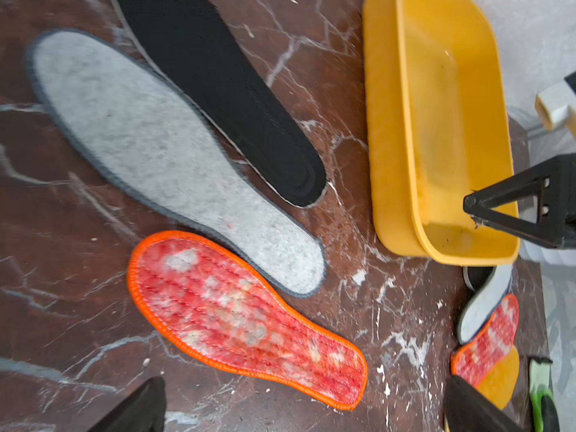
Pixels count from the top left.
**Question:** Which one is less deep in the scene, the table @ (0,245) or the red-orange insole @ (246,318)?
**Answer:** the table

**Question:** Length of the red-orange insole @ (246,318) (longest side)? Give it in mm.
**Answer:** approximately 229 mm

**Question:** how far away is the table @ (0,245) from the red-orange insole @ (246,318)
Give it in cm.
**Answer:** approximately 15.3 cm

